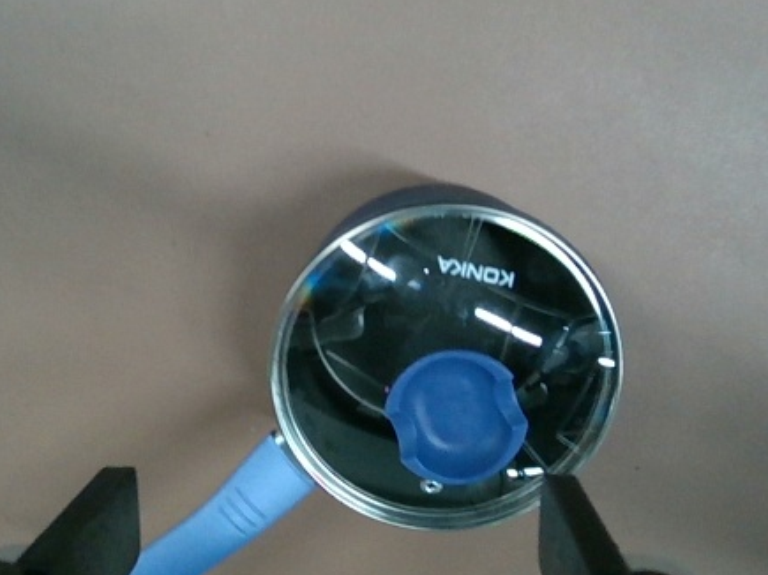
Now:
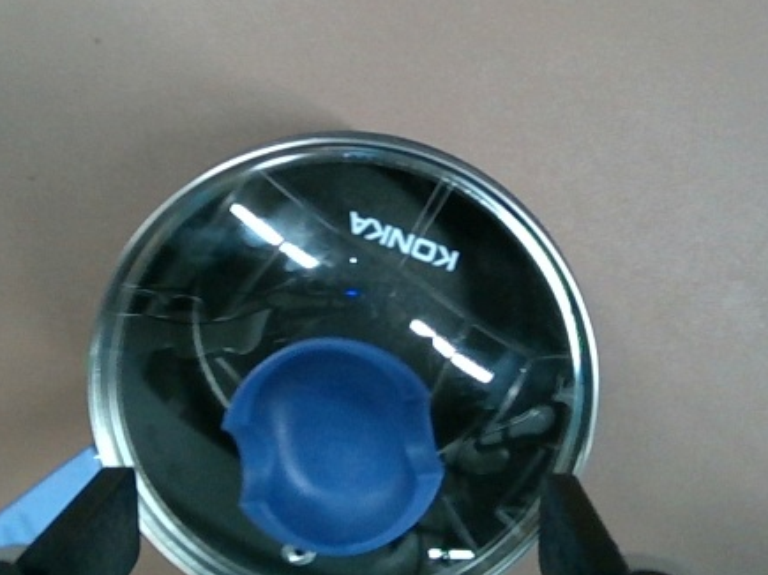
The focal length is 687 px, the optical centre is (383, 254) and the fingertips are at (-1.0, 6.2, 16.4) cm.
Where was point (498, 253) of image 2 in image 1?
[543, 268]
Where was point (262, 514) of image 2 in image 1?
[415, 464]
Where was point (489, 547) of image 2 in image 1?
[558, 464]
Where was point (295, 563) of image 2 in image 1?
[429, 493]
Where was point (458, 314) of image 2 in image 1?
[512, 300]
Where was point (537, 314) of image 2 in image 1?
[572, 297]
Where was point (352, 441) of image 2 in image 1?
[466, 411]
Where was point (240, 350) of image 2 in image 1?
[366, 357]
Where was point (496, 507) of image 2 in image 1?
[556, 432]
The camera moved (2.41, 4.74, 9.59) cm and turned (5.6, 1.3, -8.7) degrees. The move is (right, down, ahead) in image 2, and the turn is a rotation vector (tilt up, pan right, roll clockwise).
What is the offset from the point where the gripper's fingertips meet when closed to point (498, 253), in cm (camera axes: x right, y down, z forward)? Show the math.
In image 1: (543, 268)
Lens distortion: small
Corrected for the turn = (543, 268) rotated by (-5.6, -1.3, 8.7) degrees = (519, 358)
Shift in y = 358 − 253 = 105 px
Pixels from centre = 358 − 254 = 104 px
Depth = (focal length × move down − pixels from centre × move ahead) / shift = (687 × 4.74 − 104 × 9.59) / 105 = (3256.38 − 997.36) / 105 = 2259.02 / 105 = 21.5 cm
Right of the camera = (x − centre x) × depth / focal length = (498 − 383) × 21.5 / 687 = 3.6 cm
Down from the camera = (y − centre y) × depth / focal length = (253 − 254) × 21.5 / 687 = 0.0 cm
From the fingertips = (right, down, depth) − fingertips = (3.6, 0.0, 21.5) − (-1.0, 6.2, 16.4) = (4.6, -6.2, 5.1) cm
Between the fingers? no
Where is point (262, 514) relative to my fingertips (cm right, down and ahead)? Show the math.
In image 1: (415, 464)
Lens distortion: small
Corrected for the turn = (415, 464) rotated by (-5.6, -1.3, 8.7) degrees = (362, 541)
Shift in x = 362 − 262 = 100 px
Pixels from centre = 362 − 383 = -21 px
Depth = (focal length × move right − pixels from centre × move ahead) / shift = (687 × 2.41 − (-21) × 9.59) / 100 = (1655.67 − (-201.39)) / 100 = 1857.06 / 100 = 18.6 cm
Right of the camera = (x − centre x) × depth / focal length = (262 − 383) × 18.6 / 687 = -3.3 cm
Down from the camera = (y − centre y) × depth / focal length = (514 − 254) × 18.6 / 687 = 7.0 cm
From the fingertips = (right, down, depth) − fingertips = (-3.3, 7.0, 18.6) − (-1.0, 6.2, 16.4) = (-2.3, 0.8, 2.2) cm
Between the fingers? no
